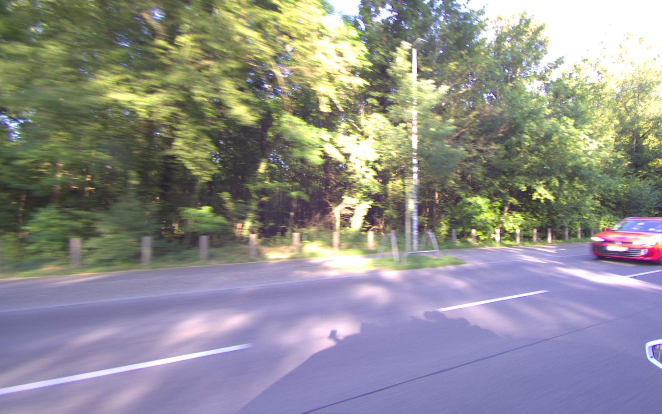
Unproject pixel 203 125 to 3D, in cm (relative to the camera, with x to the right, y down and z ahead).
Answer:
(-404, -249, 1051)

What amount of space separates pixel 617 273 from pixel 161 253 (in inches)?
516

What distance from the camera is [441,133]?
33.1ft

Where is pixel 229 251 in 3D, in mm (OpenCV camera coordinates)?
(-3699, 1430, 12086)

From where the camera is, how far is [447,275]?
318 inches

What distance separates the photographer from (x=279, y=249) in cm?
1293

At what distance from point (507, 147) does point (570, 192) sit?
5.97 meters

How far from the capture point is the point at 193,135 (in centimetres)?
1070

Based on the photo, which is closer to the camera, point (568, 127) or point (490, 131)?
point (490, 131)

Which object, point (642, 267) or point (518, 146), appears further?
point (518, 146)

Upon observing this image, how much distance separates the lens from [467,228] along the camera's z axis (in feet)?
61.5

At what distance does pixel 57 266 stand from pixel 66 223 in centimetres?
254

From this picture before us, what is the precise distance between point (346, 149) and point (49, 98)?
9.14 m

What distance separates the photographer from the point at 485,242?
1756 cm

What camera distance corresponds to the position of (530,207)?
70.9 ft

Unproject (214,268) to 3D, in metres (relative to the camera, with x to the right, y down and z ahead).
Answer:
(-3.14, 1.49, 8.96)

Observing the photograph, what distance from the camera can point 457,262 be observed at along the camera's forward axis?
996 centimetres

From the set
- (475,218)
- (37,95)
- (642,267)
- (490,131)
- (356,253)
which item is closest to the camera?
(37,95)

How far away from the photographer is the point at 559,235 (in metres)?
23.0

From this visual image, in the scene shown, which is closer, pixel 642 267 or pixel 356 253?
pixel 642 267

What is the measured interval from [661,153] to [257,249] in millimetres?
36245

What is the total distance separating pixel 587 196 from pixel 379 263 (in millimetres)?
19276

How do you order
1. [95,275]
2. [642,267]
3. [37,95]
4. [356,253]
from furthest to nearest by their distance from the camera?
1. [356,253]
2. [642,267]
3. [95,275]
4. [37,95]
